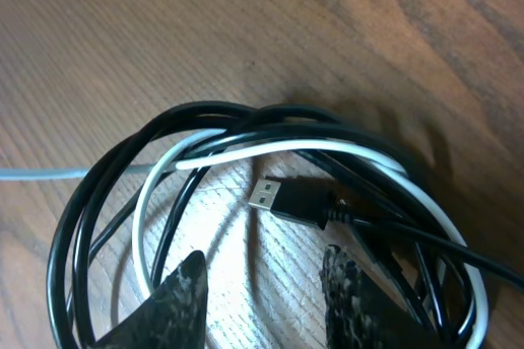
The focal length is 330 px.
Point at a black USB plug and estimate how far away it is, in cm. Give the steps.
Location: (299, 201)
Opposite edges: (255, 187), (327, 211)
Apparent size = √((327 - 255)² + (211 - 187)²) = 76 px
Real size ≈ 3.1 cm
Distance from the camera = focal length · real size / apparent size = 330 · 3.1 / 76 = 13.5 cm
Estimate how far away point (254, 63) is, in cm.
14.4
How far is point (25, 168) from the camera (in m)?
0.20
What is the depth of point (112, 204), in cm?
17.3
